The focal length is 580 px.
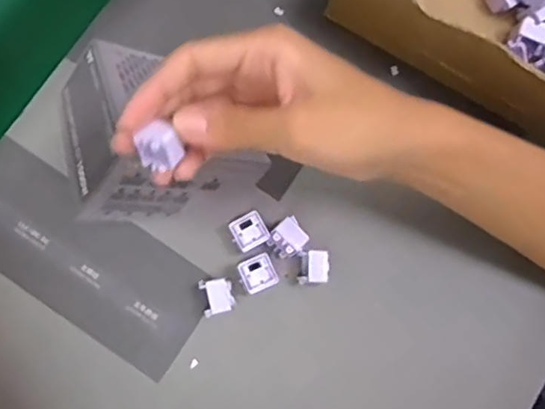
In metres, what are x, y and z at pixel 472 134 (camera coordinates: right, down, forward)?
(0.097, -0.034, 0.291)

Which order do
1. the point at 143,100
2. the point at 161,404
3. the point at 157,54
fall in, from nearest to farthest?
the point at 143,100
the point at 161,404
the point at 157,54

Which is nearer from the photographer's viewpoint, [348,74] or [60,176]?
[348,74]

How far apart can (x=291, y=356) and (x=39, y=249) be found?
0.169 meters

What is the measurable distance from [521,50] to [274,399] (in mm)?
276

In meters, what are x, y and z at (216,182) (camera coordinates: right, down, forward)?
(-0.036, -0.014, 0.371)

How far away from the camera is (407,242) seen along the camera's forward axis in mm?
373

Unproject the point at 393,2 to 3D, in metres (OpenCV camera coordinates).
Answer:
(0.070, -0.117, 0.341)

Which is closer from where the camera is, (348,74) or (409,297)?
(348,74)

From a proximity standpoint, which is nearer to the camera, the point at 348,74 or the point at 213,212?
the point at 348,74

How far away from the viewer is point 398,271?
0.370 metres

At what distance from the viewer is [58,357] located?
0.352m

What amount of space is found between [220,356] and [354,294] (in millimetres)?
91

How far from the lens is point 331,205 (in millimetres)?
371

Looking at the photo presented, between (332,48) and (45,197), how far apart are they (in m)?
0.216

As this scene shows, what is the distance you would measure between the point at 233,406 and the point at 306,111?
0.626 ft

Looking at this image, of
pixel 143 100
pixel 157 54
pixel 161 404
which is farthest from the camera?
pixel 157 54

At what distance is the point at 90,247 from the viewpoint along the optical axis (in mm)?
356

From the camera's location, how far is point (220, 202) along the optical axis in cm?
37.0

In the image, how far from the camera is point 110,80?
374 mm

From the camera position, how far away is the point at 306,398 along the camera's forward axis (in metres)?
0.357

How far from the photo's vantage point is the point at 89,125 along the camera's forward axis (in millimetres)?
367

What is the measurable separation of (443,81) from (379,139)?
144 mm
